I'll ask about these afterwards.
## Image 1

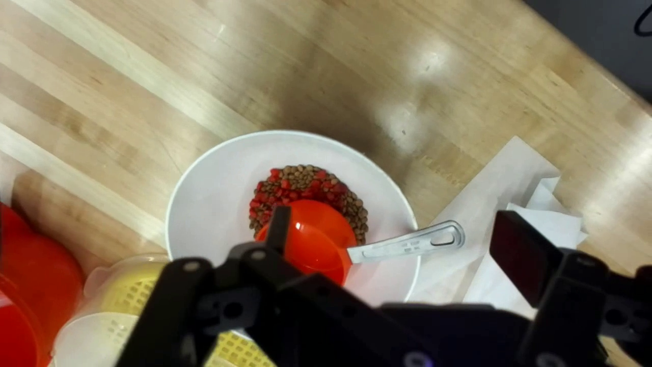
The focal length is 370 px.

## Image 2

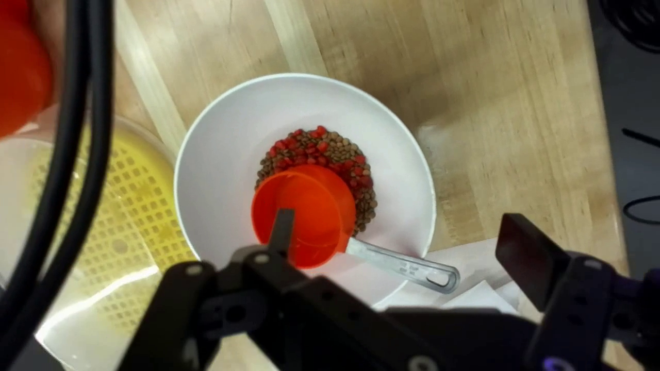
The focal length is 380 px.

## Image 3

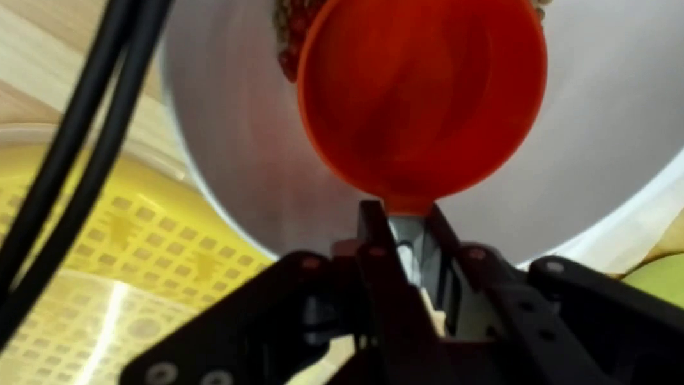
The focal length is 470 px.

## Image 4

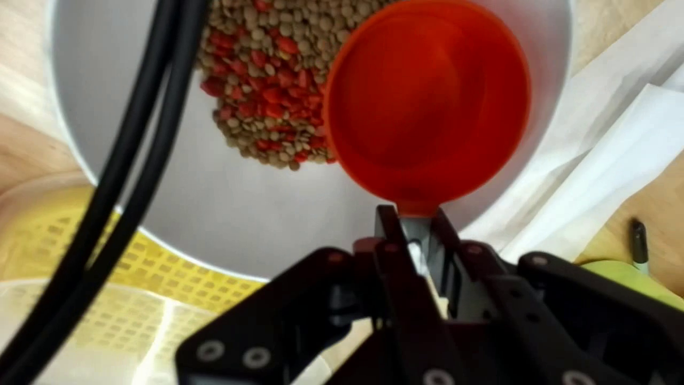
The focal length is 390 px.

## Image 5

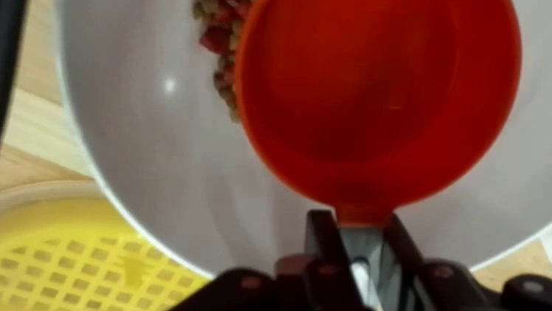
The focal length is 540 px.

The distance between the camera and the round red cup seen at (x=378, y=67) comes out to 18.4 cm.
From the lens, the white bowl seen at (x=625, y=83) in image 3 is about 17.5 cm away.
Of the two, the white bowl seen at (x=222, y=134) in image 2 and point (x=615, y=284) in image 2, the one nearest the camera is point (x=615, y=284) in image 2.
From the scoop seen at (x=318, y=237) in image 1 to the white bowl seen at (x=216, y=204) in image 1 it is 8.3 cm.
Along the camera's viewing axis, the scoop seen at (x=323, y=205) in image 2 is 28.8 cm out.
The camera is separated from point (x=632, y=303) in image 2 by 11.2 cm.
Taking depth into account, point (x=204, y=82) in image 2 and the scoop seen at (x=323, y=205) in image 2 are 14.0 cm apart.
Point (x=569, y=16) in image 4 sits 13.4 cm from the camera.
